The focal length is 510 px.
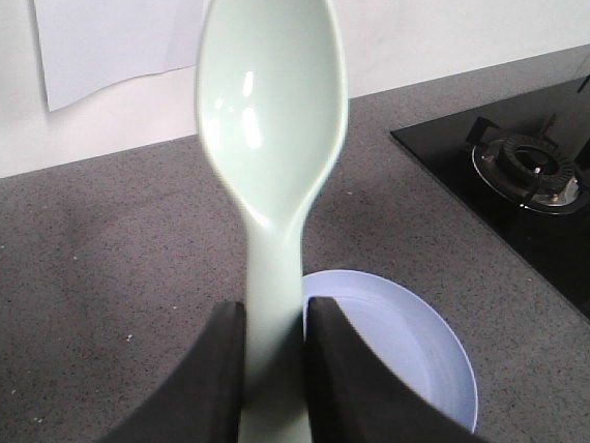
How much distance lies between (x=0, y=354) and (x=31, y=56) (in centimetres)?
29.8

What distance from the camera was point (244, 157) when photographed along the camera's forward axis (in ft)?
0.42

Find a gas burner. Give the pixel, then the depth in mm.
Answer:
(527, 166), 772 mm

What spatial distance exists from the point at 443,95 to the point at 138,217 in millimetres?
603

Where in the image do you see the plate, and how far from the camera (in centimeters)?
[408, 336], 55.7 centimeters

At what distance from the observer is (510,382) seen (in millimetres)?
552

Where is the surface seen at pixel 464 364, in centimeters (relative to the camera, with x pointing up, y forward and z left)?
(-14.3, 52.9, -16.8)

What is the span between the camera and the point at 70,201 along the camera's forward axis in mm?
601

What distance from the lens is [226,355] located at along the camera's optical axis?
0.09 metres

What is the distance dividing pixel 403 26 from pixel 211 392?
2.724ft

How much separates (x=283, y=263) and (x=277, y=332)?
1.6 cm

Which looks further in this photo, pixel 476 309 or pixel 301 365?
pixel 476 309

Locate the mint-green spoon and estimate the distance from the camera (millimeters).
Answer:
(271, 114), 133 millimeters

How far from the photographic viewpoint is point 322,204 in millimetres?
680

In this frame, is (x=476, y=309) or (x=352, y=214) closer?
(x=476, y=309)

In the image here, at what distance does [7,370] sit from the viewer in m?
0.46

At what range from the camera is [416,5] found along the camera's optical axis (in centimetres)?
79.9

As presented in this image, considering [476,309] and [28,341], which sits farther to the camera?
[476,309]

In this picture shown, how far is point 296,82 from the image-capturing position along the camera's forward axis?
0.14 meters

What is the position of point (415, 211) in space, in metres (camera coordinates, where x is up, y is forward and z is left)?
(0.014, 0.707, -0.163)
